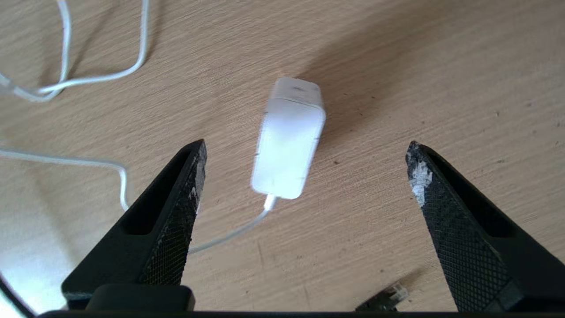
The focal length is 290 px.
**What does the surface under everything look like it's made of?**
It looks like wood, or a wood-effect finish, with a visible grain.

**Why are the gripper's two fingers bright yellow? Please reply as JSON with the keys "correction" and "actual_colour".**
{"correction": "The gripper's fingers aren't yellow.", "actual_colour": "black"}

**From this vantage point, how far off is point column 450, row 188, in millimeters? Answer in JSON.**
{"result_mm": 92}

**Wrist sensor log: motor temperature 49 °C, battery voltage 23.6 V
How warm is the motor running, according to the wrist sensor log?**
The motor temperature reads 49 °C.

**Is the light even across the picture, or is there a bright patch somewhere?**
Uneven, with bright glare at the lower left.

